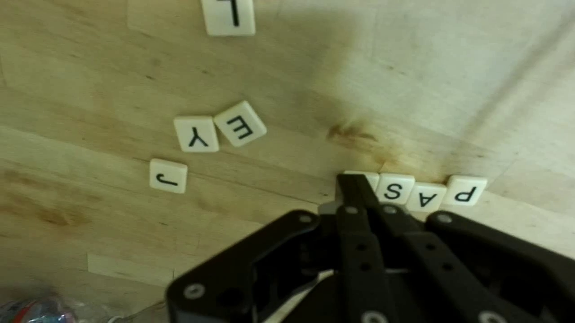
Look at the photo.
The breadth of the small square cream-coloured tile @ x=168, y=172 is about 1.9 cm.
